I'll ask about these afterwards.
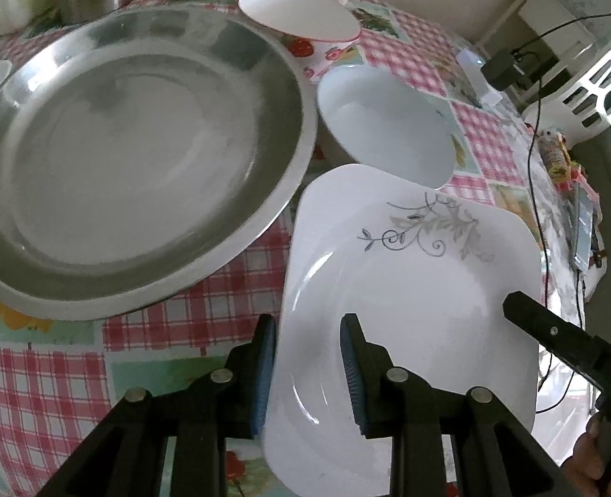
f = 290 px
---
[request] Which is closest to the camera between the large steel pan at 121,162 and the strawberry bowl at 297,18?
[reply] the large steel pan
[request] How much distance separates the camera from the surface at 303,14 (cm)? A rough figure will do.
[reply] 21 centimetres
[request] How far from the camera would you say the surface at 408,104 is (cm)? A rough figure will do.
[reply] 21 centimetres
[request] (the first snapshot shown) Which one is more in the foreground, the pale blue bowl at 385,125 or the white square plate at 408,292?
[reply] the white square plate
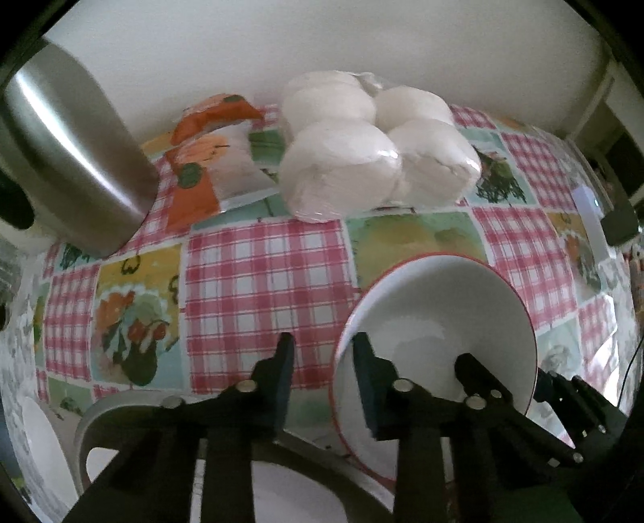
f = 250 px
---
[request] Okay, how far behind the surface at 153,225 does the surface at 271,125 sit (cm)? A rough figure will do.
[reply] 4 centimetres
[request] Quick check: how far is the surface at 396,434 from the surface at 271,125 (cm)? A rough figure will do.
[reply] 28 centimetres
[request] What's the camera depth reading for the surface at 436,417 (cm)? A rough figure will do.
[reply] 6 centimetres
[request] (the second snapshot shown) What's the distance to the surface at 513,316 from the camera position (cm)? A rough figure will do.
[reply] 10 centimetres
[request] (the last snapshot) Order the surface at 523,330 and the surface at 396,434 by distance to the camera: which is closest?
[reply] the surface at 396,434
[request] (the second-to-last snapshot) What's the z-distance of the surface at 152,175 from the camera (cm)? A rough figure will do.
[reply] 14 centimetres
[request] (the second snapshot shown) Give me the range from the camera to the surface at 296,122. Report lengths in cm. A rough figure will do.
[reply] 14 centimetres
